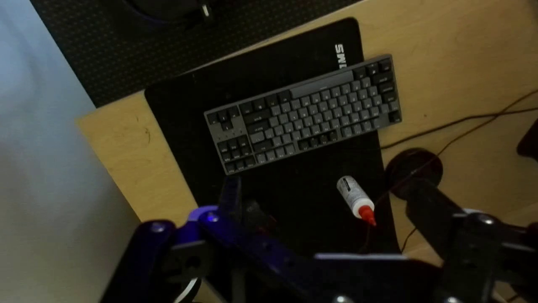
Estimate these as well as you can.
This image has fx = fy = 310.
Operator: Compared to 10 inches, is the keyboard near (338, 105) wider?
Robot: no
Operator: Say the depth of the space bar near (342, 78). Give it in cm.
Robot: 56.6 centimetres
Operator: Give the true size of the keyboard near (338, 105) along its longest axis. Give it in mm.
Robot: 360 millimetres
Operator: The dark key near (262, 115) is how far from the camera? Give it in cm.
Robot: 57.6 centimetres
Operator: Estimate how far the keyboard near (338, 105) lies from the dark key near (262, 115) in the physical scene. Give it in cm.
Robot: 14.5 centimetres
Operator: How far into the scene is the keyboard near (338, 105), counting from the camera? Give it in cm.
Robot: 58.1 centimetres
